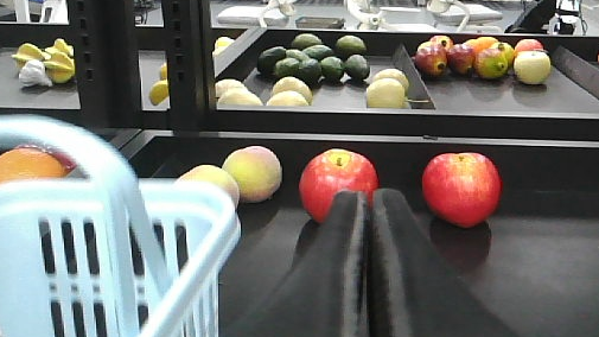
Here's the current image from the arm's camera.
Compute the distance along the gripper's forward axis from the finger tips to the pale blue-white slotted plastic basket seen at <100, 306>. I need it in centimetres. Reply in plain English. The approach-axis offset between the TCP and the pale blue-white slotted plastic basket seen at <100, 306> is 22.8 cm.
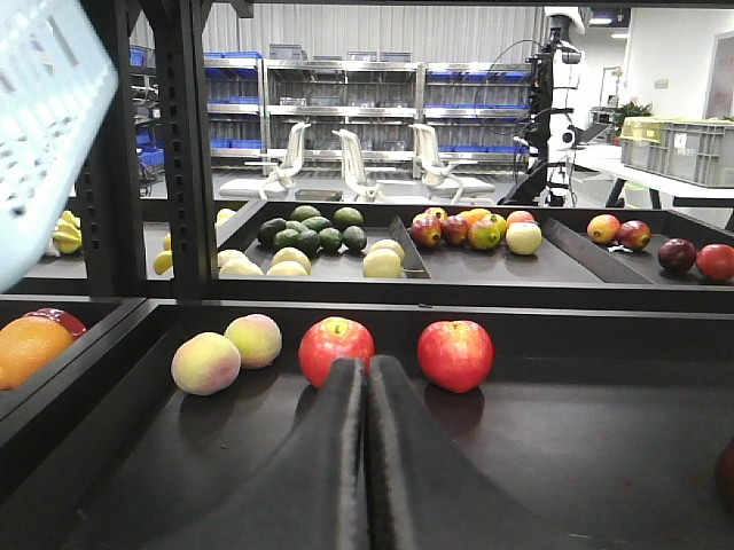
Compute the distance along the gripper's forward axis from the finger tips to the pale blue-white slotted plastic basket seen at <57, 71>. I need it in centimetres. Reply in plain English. The approach-axis offset between the TCP and the pale blue-white slotted plastic basket seen at <57, 71> is 30.8 cm.
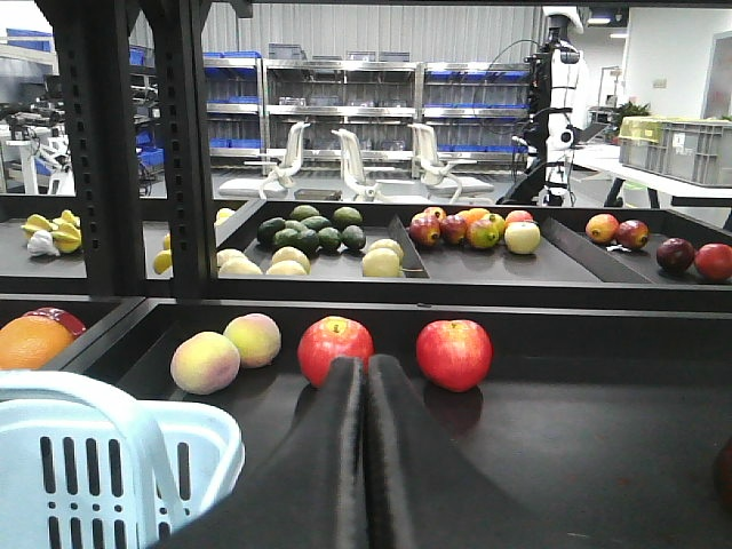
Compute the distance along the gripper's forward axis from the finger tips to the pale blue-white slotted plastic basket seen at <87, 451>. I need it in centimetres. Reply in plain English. The approach-axis offset between the TCP and the pale blue-white slotted plastic basket seen at <87, 451> is 22.7 cm.
